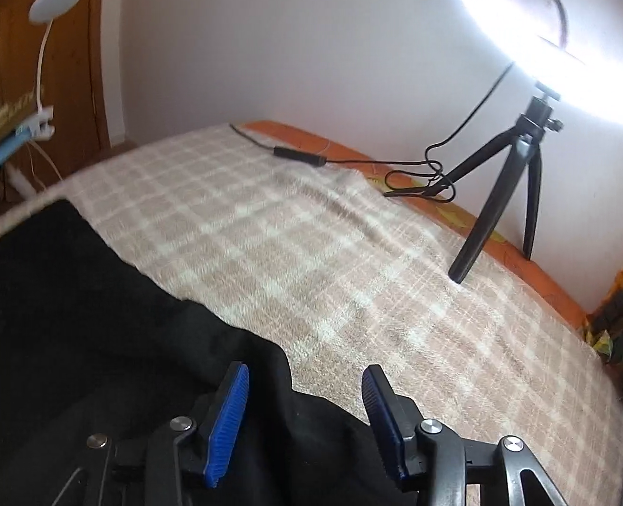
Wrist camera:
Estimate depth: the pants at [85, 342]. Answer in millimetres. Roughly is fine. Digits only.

134

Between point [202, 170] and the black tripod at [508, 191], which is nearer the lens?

black tripod at [508, 191]

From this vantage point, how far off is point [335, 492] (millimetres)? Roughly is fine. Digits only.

93

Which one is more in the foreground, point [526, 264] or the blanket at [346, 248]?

blanket at [346, 248]

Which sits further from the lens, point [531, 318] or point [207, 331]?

point [531, 318]

